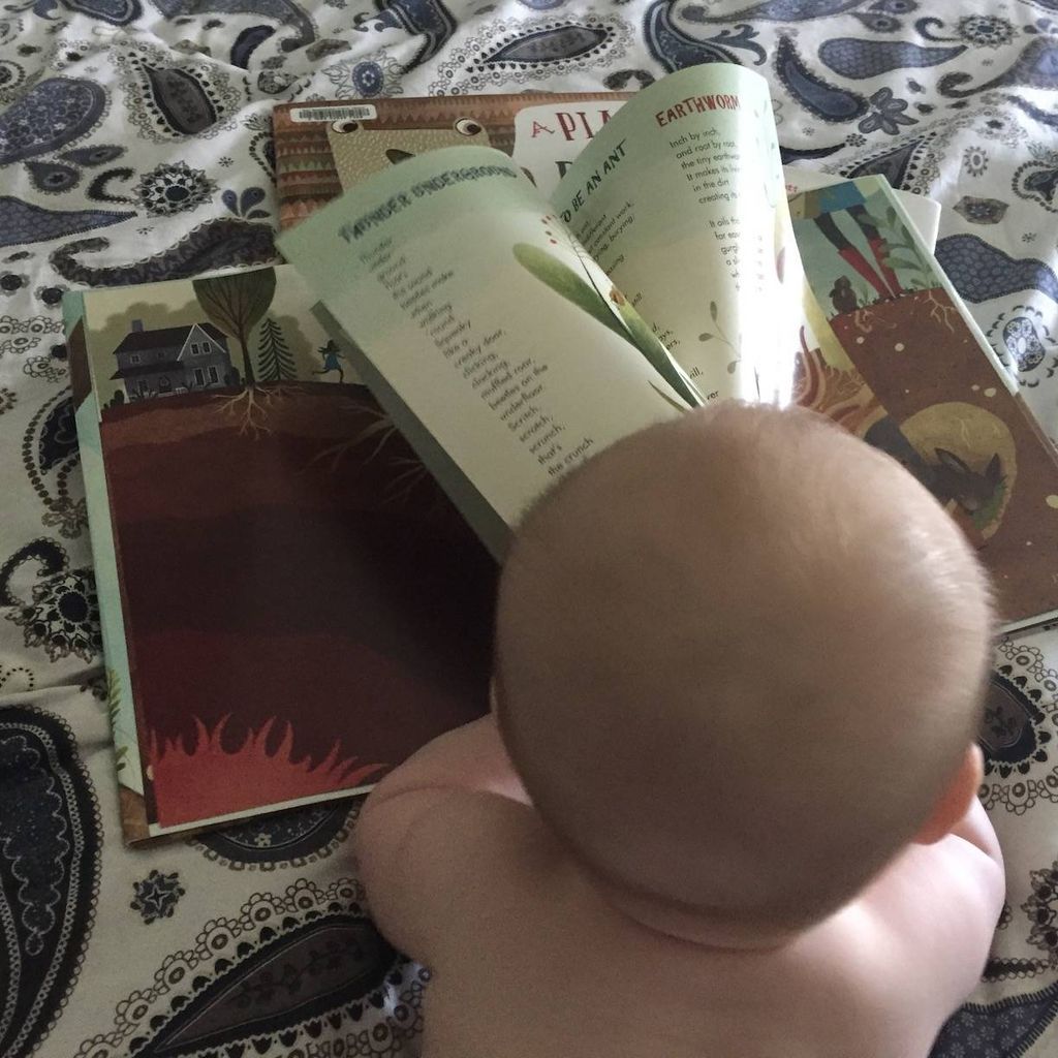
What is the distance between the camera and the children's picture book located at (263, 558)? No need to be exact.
The camera is 29 in from the children's picture book located at (263, 558).
